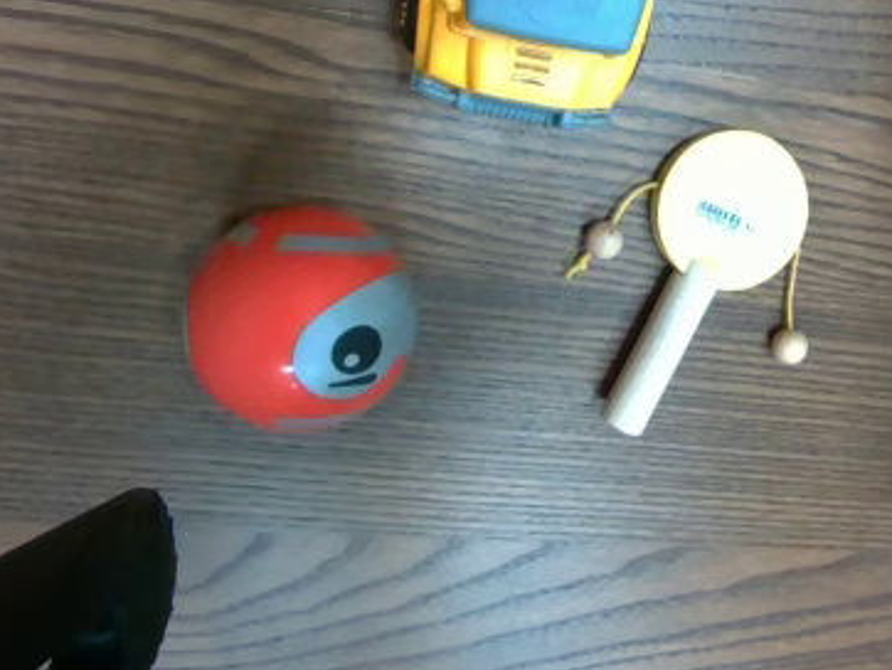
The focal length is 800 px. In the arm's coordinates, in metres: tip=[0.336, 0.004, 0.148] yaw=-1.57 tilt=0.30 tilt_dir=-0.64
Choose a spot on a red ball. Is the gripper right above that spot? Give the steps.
Red ball: at (299, 304)
Going straight down, the gripper lands at: (472, 250)
Gap right in the image: about -0.043 m
Gap up in the image: about 0.001 m
Image right, in the arm's axes = (cos(yaw), sin(yaw)) = (cos(-1.57), sin(-1.57)) = (0.001, -1.000)
Image up, in the arm's axes = (-sin(yaw), cos(yaw)) = (1.000, 0.001)
Move = gap right * image right + gap up * image up = -0.043 * (0.001, -1.000) + 0.001 * (1.000, 0.001) = (0.001, 0.043) m
Target = tip + move = (0.336, 0.004) + (0.001, 0.043) = (0.337, 0.047) m
Length of the move = sqrt(0.001^2 + 0.043^2) = 0.043 m
Lined up (within 0.02 m)? 0.043 >= 0.02, so no
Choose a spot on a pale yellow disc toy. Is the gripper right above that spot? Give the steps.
Pale yellow disc toy: at (730, 205)
Going straight down, the gripper lands at: (472, 250)
Gap right in the image: about 0.079 m
Gap up in the image: about 0.015 m
Image right, in the arm's axes = (cos(yaw), sin(yaw)) = (cos(-1.57), sin(-1.57)) = (0.001, -1.000)
Image up, in the arm's axes = (-sin(yaw), cos(yaw)) = (1.000, 0.001)
Move = gap right * image right + gap up * image up = 0.079 * (0.001, -1.000) + 0.015 * (1.000, 0.001) = (0.015, -0.079) m
Target = tip + move = (0.336, 0.004) + (0.015, -0.079) = (0.351, -0.075) m
Length of the move = sqrt(0.015^2 + (-0.079)^2) = 0.080 m
Lined up (within 0.02 m)? 0.080 >= 0.02, so no
